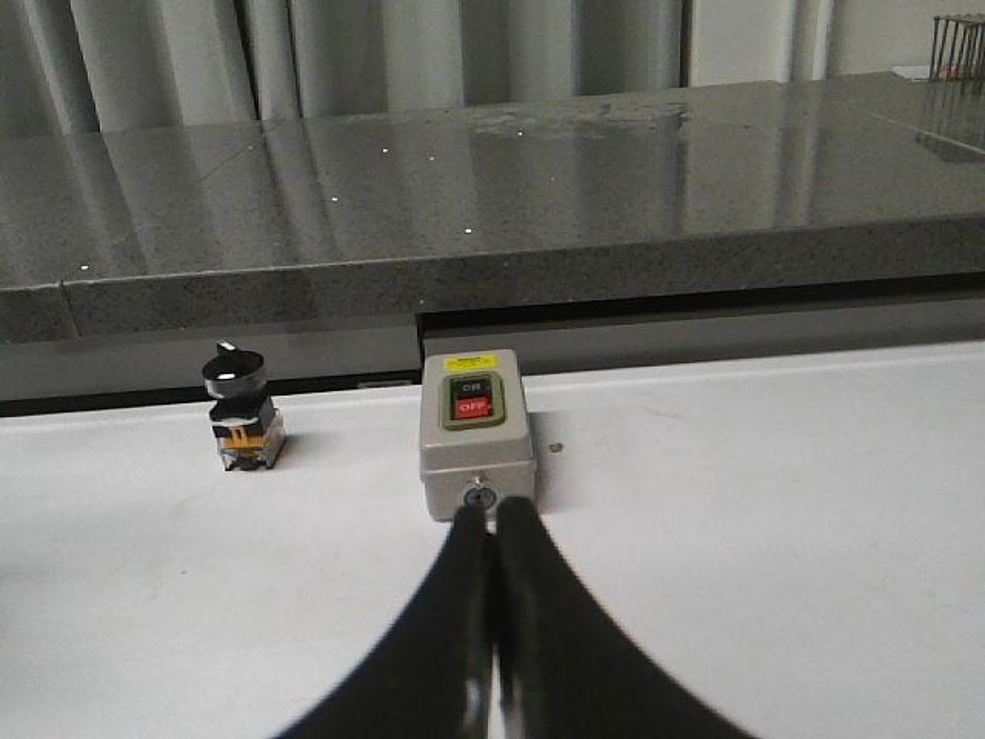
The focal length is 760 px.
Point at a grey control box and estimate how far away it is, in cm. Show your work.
Position in the image: (477, 445)
Endpoints: (421, 440), (527, 424)
Span in pixels = sqrt((527 - 421)^2 + (440 - 424)^2) = 107 px
Actual span ≈ 5.4 cm
Distance from the camera = focal length * actual span / span in pixels = 760 * 5.4 / 107 = 38.4 cm
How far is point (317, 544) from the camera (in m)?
0.39
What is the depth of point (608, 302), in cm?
52.5
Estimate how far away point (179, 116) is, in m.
1.05
